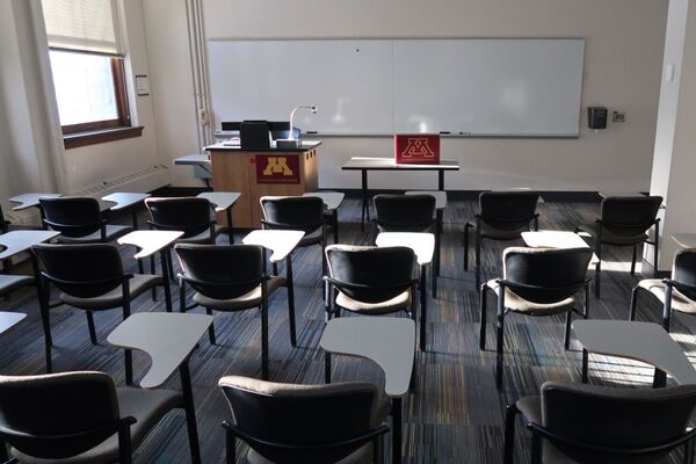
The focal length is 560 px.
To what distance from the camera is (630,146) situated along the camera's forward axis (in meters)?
7.18

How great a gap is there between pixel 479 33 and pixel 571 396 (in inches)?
249

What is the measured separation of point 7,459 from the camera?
2.00 m

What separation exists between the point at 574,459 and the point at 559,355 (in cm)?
175

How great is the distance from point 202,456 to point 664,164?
164 inches

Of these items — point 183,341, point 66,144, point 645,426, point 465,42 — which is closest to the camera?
point 645,426

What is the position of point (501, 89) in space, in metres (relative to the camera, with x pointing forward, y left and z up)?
(7.15, -1.96, 1.82)

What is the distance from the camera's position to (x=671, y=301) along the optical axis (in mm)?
2820

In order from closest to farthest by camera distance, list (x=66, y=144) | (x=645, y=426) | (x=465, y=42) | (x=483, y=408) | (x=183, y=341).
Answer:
(x=645, y=426) < (x=183, y=341) < (x=483, y=408) < (x=66, y=144) < (x=465, y=42)

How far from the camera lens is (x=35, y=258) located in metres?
3.43

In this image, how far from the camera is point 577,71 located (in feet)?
22.9

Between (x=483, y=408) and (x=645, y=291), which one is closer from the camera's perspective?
(x=483, y=408)

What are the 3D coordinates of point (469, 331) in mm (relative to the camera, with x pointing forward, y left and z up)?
(3639, -789, -645)

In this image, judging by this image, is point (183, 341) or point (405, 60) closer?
point (183, 341)

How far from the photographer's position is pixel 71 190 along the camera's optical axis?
597cm

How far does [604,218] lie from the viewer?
162 inches

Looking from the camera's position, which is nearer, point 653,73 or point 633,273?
point 633,273

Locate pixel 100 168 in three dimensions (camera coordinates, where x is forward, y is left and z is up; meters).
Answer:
(6.57, 2.91, 0.74)

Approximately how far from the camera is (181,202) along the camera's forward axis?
4004 millimetres

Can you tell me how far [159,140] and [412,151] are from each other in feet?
13.0

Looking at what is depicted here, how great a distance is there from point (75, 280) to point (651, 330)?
2.68 meters

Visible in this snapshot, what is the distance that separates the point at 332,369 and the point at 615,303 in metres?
2.23

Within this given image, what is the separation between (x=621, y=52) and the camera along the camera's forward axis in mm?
6898
